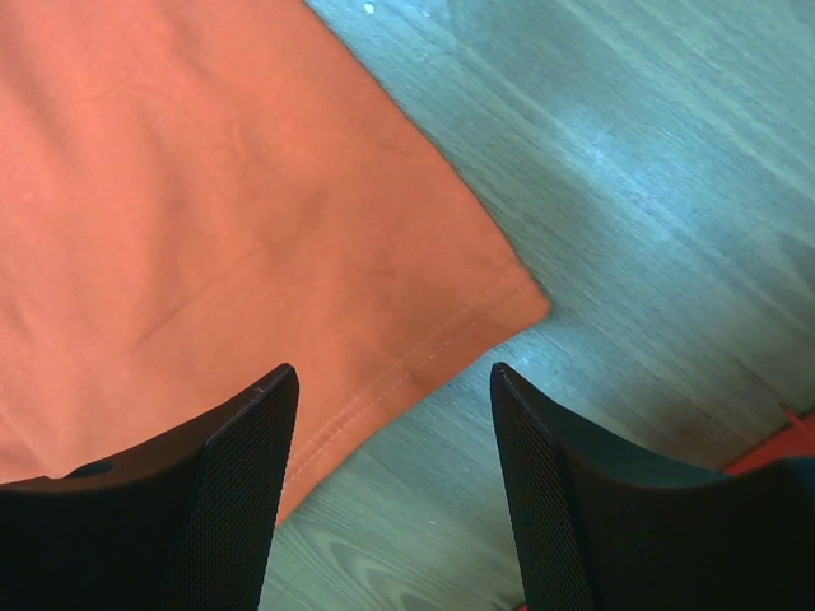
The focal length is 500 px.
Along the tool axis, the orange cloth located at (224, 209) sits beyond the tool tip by 61 mm.
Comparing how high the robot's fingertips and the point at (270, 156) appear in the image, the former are lower.
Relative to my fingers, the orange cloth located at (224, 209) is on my left.
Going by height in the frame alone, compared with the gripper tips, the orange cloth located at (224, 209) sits higher.
